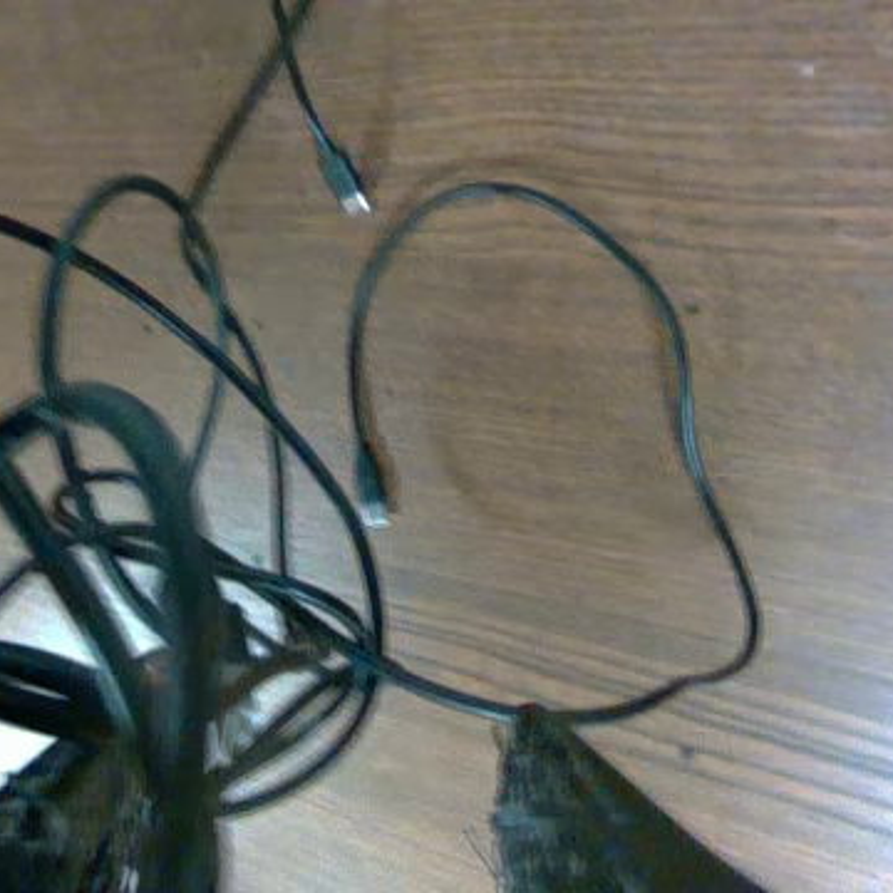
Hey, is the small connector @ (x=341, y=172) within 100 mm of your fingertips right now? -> no
